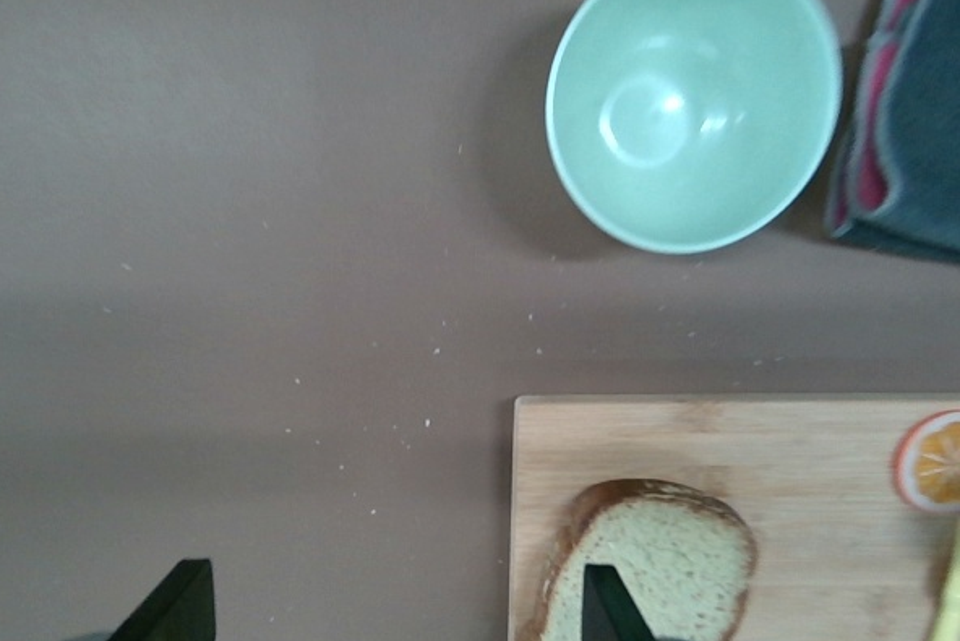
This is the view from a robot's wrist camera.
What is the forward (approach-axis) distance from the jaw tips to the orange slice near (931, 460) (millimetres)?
164 mm from the fingertips.
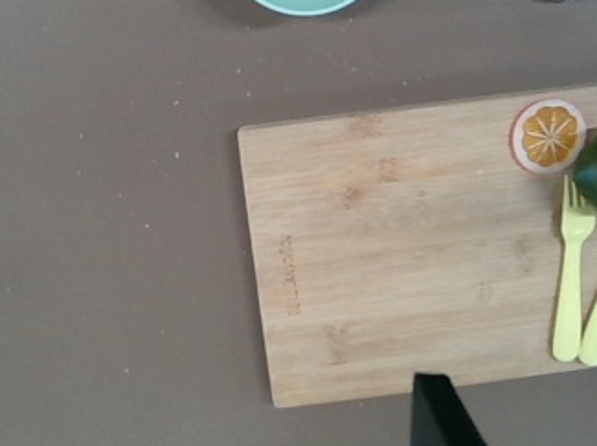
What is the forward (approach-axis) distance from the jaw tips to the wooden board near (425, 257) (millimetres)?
387 mm from the fingertips.
